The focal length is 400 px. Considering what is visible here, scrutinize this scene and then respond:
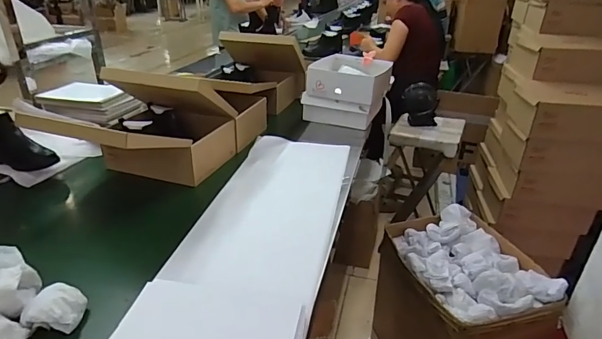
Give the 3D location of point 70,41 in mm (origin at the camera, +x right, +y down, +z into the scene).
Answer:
(-879, -485, 1528)

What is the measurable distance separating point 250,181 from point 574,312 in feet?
3.105

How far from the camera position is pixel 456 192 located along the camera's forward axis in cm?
236.4

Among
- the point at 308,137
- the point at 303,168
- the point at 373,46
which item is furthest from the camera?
the point at 373,46

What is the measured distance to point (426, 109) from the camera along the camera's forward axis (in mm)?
1692

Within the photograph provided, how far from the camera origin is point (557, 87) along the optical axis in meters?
1.422

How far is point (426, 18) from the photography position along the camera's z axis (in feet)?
6.358

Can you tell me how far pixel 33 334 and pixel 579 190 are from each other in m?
1.572

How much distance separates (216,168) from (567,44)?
141.0 cm

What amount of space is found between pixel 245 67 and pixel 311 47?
34.85 inches

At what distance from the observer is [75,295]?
0.728 metres

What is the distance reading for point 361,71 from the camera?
162.0cm

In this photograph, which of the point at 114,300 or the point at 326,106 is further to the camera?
the point at 326,106

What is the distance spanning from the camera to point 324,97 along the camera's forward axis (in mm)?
1458

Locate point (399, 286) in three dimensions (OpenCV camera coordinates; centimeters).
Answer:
(32.2, 38.6, 131.9)

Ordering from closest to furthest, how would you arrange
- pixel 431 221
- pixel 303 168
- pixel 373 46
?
pixel 303 168 → pixel 431 221 → pixel 373 46

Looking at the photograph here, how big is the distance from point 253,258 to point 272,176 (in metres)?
0.380

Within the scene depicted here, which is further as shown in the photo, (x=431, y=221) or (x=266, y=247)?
(x=431, y=221)

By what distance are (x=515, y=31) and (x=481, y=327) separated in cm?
152.6

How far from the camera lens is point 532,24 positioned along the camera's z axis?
1755mm

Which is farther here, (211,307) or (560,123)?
(560,123)

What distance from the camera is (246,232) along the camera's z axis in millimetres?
917

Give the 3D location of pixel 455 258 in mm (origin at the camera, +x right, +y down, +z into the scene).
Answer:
(484, 278, 1255)
